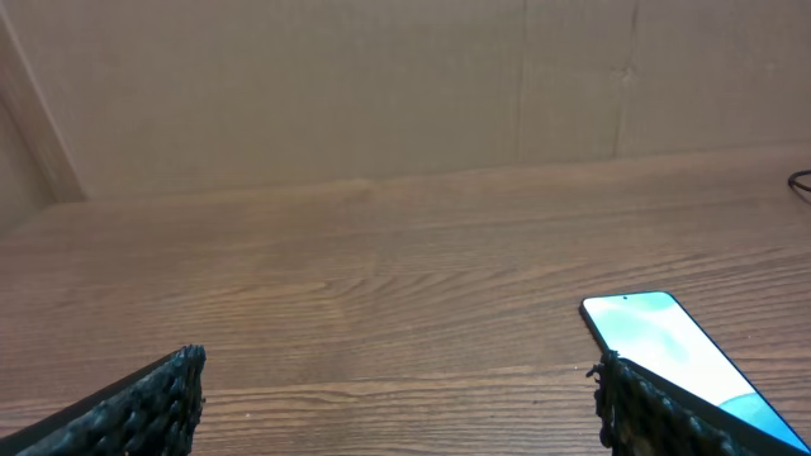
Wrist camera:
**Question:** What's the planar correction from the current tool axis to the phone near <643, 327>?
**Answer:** right: 17.8 centimetres, then down: 12.9 centimetres

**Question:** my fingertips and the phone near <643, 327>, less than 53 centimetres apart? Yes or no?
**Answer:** yes

